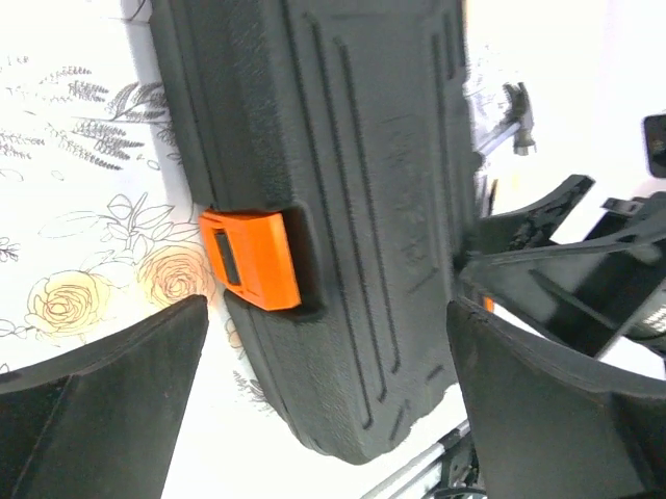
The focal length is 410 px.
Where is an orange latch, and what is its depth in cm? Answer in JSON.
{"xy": [248, 252], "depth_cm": 14.7}
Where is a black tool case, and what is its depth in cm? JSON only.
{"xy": [319, 111], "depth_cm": 13.8}
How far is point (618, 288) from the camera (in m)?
0.204
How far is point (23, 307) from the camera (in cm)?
14.3
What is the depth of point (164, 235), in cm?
17.5
